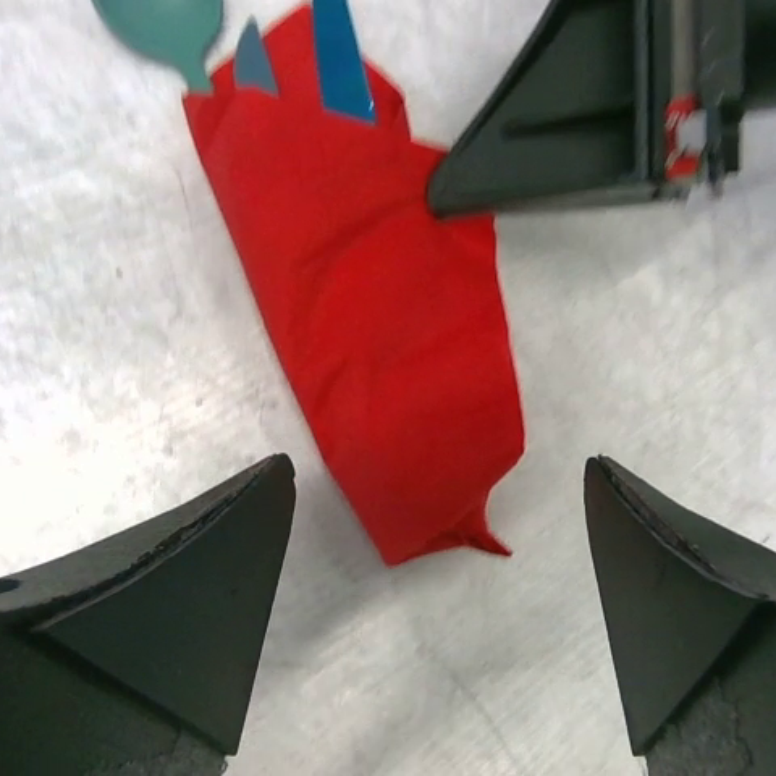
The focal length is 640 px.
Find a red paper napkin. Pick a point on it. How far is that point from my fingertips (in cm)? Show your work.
Where the fingertips would meet: pixel (440, 468), depth ≈ 14.9 cm
Red paper napkin: pixel (377, 295), depth ≈ 21.4 cm
Ahead = object depth − fingertip depth = 21.4 − 14.9 = 6.5 cm
Right of the fingertips ≈ -2.4 cm
Down from the fingertips ≈ -5.1 cm
Distance = √(ahead² + right² + down²) = √(6.5² + (-2.4)² + (-5.1)²) = 8.6 cm
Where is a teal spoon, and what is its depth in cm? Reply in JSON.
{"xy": [172, 33], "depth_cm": 21.5}
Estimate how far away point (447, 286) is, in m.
0.224
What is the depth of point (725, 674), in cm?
7.1
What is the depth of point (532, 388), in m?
0.250
